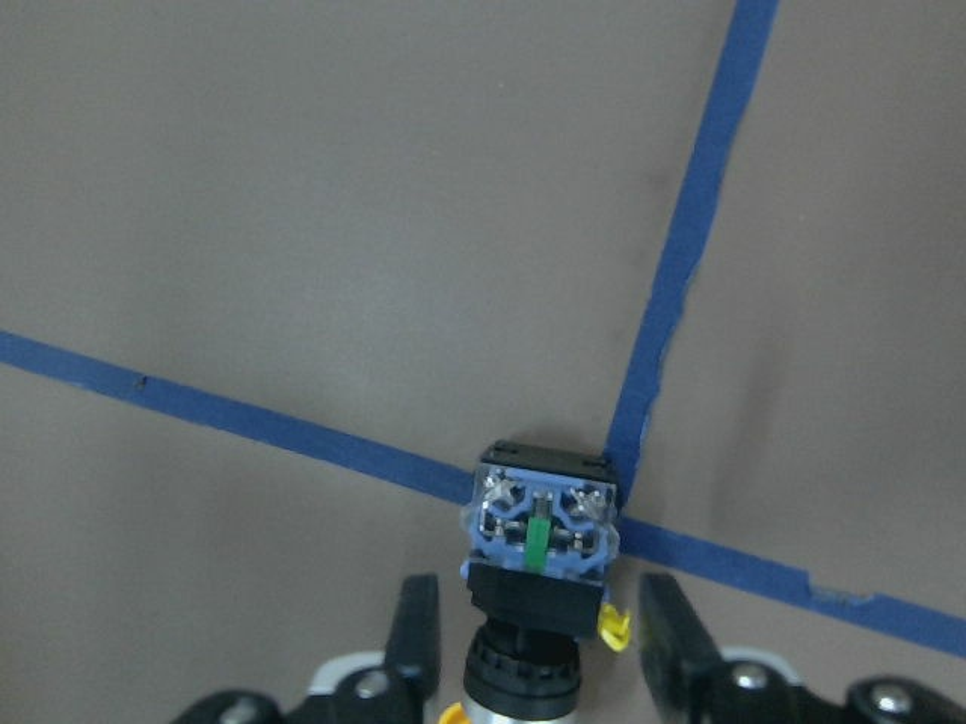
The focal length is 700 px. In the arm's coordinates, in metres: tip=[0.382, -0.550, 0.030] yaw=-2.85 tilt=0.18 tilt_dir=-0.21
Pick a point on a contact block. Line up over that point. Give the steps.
Contact block: at (541, 530)
Going straight down, the gripper lands at: (538, 614)
Gap right in the image ~ 0.001 m
Gap up in the image ~ 0.021 m
Image right, in the arm's axes = (cos(yaw), sin(yaw)) = (cos(-2.85), sin(-2.85)) = (-0.958, -0.287)
Image up, in the arm's axes = (-sin(yaw), cos(yaw)) = (0.287, -0.958)
Move = gap right * image right + gap up * image up = 0.001 * (-0.958, -0.287) + 0.021 * (0.287, -0.958) = (0.005, -0.020) m
Goal = tip + move = (0.382, -0.550) + (0.005, -0.020) = (0.387, -0.570) m
Distance to move = sqrt(0.005**2 + (-0.020)**2) = 0.021 m
Lined up before the move (within 0.02 m)? 0.021 >= 0.02, so no
